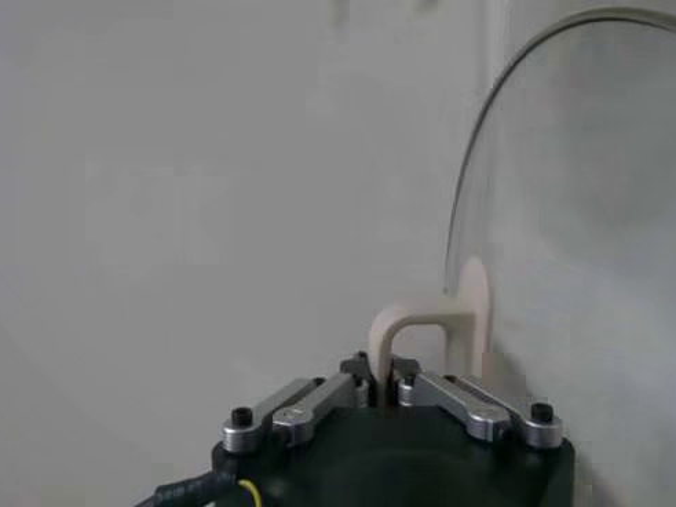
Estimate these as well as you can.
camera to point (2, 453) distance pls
68.5 centimetres.
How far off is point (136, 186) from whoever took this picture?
58.9 centimetres.
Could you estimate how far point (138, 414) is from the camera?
67.3 centimetres.
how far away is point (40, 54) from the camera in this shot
54.6 centimetres.
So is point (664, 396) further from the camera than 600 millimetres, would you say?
Nope.
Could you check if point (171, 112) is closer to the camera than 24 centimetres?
Nope.
